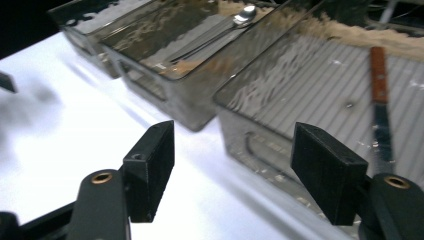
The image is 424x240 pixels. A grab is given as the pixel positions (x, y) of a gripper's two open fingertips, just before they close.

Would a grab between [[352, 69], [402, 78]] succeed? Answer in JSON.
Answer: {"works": true}

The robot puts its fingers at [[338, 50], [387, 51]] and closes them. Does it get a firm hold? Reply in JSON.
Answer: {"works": false, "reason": "off_balance"}

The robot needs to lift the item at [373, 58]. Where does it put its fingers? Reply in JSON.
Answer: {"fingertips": [[359, 75], [395, 78]]}

